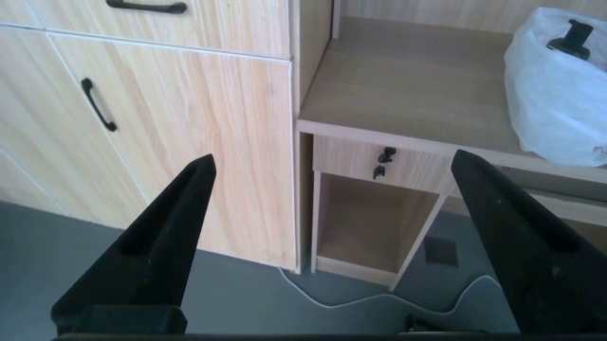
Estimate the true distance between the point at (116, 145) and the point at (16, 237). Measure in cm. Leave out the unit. 69.1
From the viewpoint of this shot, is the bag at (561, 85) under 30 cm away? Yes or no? No.
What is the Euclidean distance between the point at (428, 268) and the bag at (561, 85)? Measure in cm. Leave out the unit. 74.2
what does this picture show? it shows a gripper's view of light wood cabinets and a desk-like surface holding a white plastic bag, with a cable on the grey floor below.
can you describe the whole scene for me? two black gripper fingers reach in from the bottom corners, facing light wood furniture on a grey floor. on the left are cabinet fronts with black handles, and on the right is a desk-like surface with a white plastic bag on it. below the surface there's a small drawer with keys in its lock above an open cubby, and a pale cable runs along the floor.
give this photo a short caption gripper facing wooden cabinets and desk
